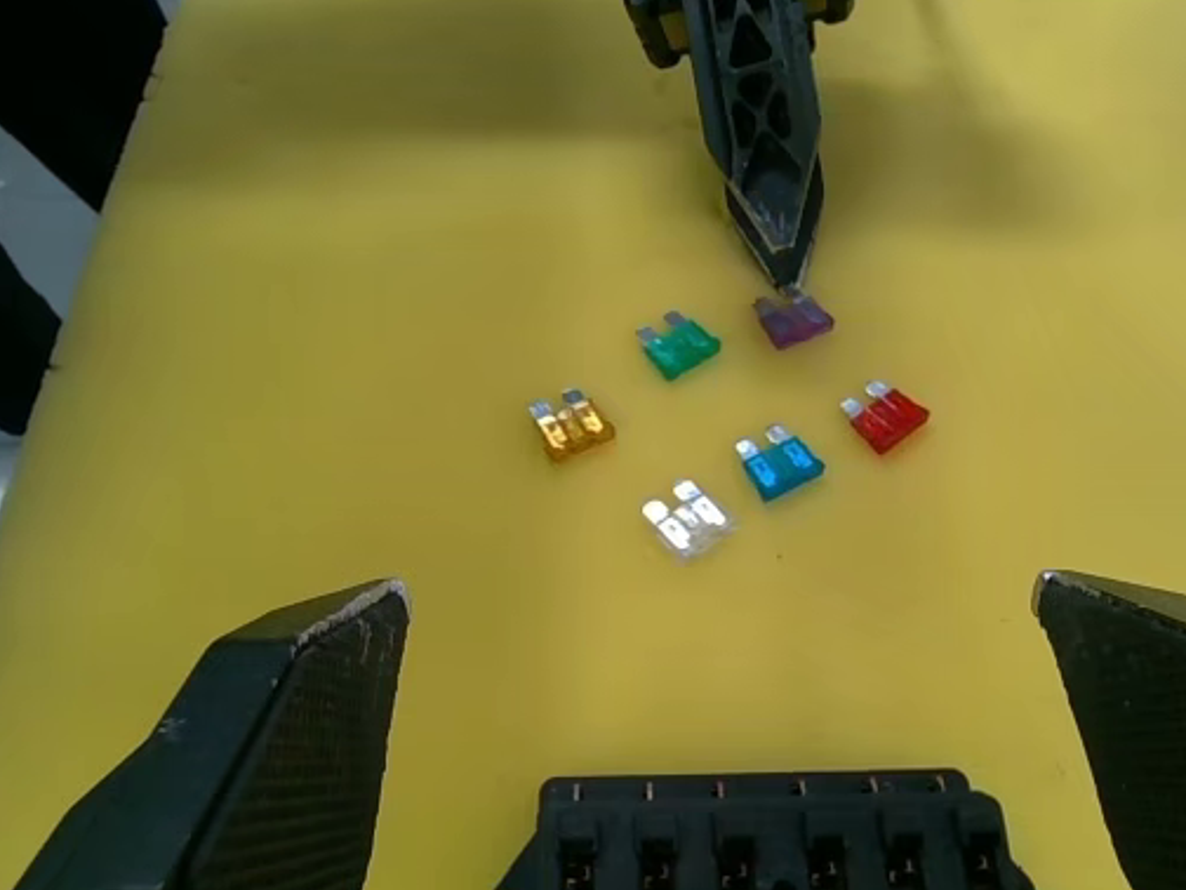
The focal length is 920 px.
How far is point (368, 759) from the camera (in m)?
0.090
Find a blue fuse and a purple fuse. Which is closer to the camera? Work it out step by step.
Blue fuse: at (780, 469), depth ≈ 23.4 cm
Purple fuse: at (791, 323), depth ≈ 25.8 cm
Compare the depths: 23.4 < 25.8
Answer: blue fuse
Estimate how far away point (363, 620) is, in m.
0.089
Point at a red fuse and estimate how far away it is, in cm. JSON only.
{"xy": [890, 417], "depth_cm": 24.2}
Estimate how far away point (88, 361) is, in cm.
24.6
